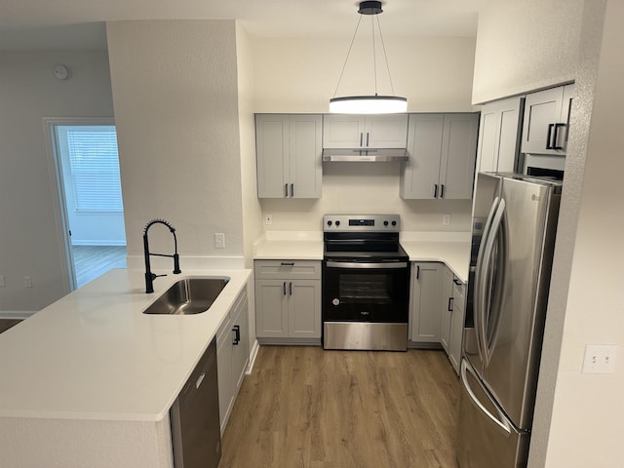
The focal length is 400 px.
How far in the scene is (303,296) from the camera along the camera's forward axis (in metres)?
3.62

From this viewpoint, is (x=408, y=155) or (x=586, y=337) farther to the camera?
(x=408, y=155)

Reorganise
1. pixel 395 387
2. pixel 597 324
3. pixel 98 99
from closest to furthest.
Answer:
pixel 597 324 < pixel 395 387 < pixel 98 99

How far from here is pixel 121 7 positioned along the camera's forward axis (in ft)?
8.34

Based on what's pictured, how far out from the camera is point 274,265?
3553 mm

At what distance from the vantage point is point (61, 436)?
1519mm

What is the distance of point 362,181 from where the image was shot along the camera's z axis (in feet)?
13.2

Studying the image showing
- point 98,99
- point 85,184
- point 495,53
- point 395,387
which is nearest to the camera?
point 495,53

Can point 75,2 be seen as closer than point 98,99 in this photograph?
Yes

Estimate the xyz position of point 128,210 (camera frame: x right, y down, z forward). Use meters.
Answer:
(-1.42, -0.18, 3.09)

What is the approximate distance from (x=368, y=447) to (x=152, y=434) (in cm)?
153

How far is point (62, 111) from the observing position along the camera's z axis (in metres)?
3.90

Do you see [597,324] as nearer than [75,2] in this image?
Yes

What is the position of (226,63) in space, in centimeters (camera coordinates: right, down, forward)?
(-61, -121, 285)

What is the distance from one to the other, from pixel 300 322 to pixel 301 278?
43 cm

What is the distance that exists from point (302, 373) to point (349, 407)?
55 cm

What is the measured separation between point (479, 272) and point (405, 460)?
130 centimetres

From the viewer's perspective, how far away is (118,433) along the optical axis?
4.95 ft

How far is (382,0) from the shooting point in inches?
98.7

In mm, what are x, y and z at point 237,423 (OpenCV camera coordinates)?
(-511, 1299, 2740)

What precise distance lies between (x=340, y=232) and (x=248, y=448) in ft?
7.09

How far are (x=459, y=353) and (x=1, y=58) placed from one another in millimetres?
4914

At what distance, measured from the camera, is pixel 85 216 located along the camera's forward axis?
750cm
